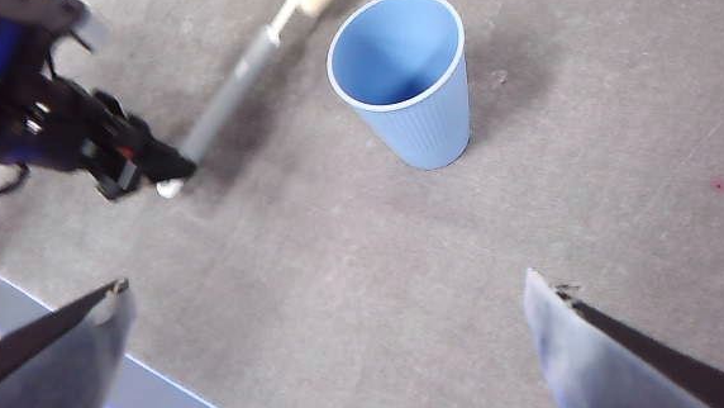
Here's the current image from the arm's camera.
- How far apart are the jaw tips and the cup brush at <256, 53>?
(1) 39.3 cm
(2) 79.7 cm
- 1
